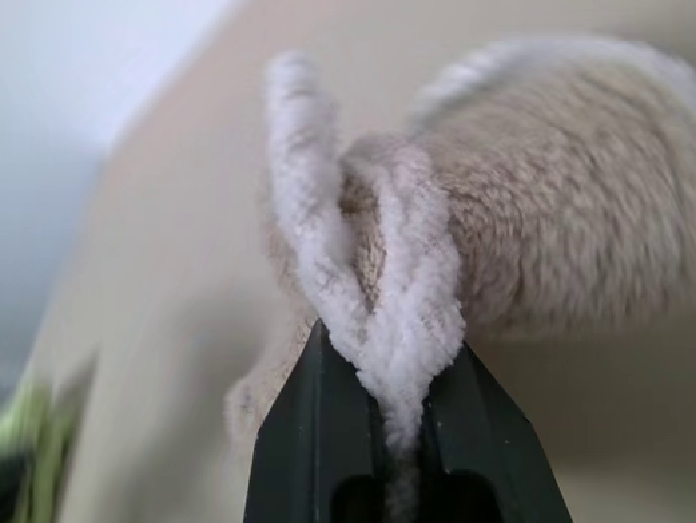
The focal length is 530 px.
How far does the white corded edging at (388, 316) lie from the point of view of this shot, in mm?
It's roughly 66 mm from the lens.
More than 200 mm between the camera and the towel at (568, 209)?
No.
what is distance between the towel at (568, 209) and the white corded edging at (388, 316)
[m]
Around 0.034 m, point to point.
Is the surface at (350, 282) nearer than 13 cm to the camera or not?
Yes.
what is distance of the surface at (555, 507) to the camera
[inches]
2.3 in from the camera.
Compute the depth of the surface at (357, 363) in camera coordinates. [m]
0.066 m, roughly.
